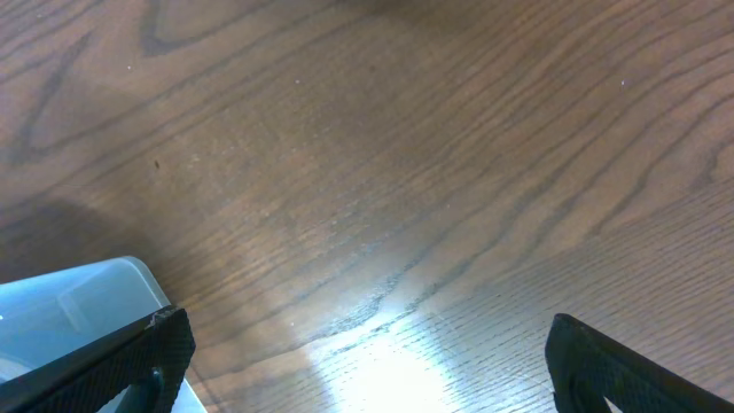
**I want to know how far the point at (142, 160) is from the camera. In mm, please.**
270 millimeters

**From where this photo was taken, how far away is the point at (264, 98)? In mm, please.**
253 millimeters

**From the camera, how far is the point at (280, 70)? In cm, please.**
24.9 centimeters

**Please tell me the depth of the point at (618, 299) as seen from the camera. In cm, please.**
24.2 centimeters

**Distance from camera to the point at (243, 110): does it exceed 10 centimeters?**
Yep

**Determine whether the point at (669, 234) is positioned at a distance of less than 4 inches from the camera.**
Nope

